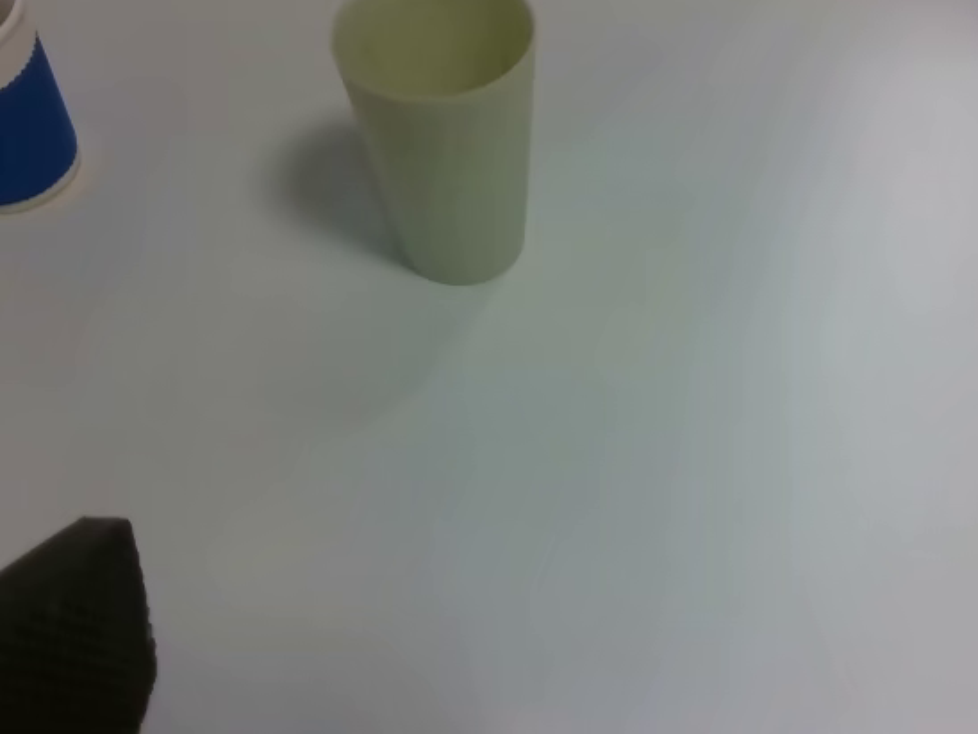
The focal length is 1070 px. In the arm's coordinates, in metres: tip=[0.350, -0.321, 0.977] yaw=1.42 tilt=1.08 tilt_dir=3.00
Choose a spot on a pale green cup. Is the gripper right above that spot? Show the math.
Pale green cup: at (434, 43)
Going straight down, the gripper lands: below the picture
Offset right in the picture ~ -0.055 m
Offset up in the picture ~ 0.298 m
Picture right, in the arm's axes = (cos(yaw), sin(yaw)) = (cos(1.42), sin(1.42)) = (0.150, 0.989)
Picture up, in the arm's axes = (-sin(yaw), cos(yaw)) = (-0.989, 0.150)
Move = offset right * picture right + offset up * picture up = -0.055 * (0.150, 0.989) + 0.298 * (-0.989, 0.150) = (-0.303, -0.010) m
Target = tip + move = (0.350, -0.321) + (-0.303, -0.010) = (0.047, -0.331) m
Distance to move = sqrt((-0.303)**2 + (-0.010)**2) = 0.303 m
Lined up (within 0.02 m)? 0.303 >= 0.02, so no
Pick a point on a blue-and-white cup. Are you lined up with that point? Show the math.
Blue-and-white cup: at (38, 133)
Going straight down, the gripper lands: below the picture
Offset right in the picture ~ -0.225 m
Offset up in the picture ~ 0.303 m
Picture right, in the arm's axes = (cos(yaw), sin(yaw)) = (cos(1.42), sin(1.42)) = (0.150, 0.989)
Picture up, in the arm's axes = (-sin(yaw), cos(yaw)) = (-0.989, 0.150)
Move = offset right * picture right + offset up * picture up = -0.225 * (0.150, 0.989) + 0.303 * (-0.989, 0.150) = (-0.333, -0.177) m
Target = tip + move = (0.350, -0.321) + (-0.333, -0.177) = (0.017, -0.498) m
Distance to move = sqrt((-0.333)**2 + (-0.177)**2) = 0.377 m
Lined up (within 0.02 m)? 0.377 >= 0.02, so no
